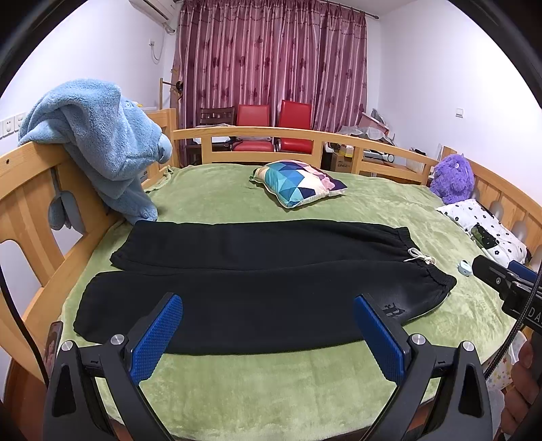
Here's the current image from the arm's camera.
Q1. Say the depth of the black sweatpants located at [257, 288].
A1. About 43 centimeters.

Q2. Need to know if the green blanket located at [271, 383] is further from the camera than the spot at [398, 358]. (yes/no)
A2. Yes.

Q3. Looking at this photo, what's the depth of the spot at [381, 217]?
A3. About 80 centimeters.

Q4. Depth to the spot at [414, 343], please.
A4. About 6 centimeters.

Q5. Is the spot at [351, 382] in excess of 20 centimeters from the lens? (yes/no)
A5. Yes.

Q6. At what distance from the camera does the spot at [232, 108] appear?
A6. About 203 centimeters.

